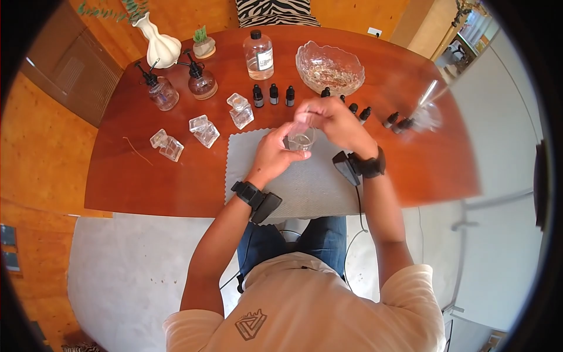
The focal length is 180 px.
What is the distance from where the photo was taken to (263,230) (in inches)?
24.07

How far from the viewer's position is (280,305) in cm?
24.9

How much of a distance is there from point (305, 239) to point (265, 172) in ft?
1.323

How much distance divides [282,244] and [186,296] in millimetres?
407

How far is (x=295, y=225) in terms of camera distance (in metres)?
1.178

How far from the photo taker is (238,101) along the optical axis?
349 millimetres

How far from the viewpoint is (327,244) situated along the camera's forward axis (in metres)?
0.588

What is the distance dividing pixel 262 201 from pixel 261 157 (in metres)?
0.088

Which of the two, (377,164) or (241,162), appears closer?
(377,164)

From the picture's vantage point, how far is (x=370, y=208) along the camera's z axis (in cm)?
32.5

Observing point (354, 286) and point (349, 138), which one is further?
point (354, 286)

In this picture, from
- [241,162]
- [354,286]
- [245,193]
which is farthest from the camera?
[354,286]

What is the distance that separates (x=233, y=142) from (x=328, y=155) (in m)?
0.229

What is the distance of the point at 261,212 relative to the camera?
14.14 inches

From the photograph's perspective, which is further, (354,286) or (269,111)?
(354,286)

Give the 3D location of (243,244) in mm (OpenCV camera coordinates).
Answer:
(-99, 207, 606)

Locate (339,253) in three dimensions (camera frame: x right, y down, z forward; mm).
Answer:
(238, 241, 573)

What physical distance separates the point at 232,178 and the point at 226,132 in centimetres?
12.3

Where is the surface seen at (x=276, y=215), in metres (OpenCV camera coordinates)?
(0.011, 0.066, 0.394)

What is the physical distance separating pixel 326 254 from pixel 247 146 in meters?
0.433

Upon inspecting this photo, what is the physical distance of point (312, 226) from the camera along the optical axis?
692 millimetres

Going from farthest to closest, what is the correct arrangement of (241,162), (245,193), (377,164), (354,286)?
(354,286), (241,162), (245,193), (377,164)

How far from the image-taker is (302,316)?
213 millimetres
